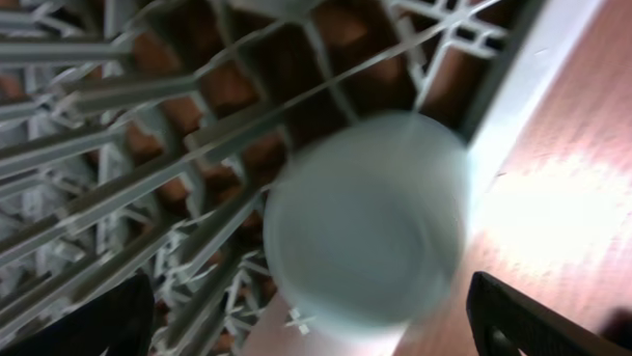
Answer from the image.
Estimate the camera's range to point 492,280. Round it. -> 9 centimetres
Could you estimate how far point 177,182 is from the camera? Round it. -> 22 centimetres
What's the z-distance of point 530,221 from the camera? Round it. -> 19 centimetres
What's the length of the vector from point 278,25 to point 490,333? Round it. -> 16 centimetres
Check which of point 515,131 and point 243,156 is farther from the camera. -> Point 243,156
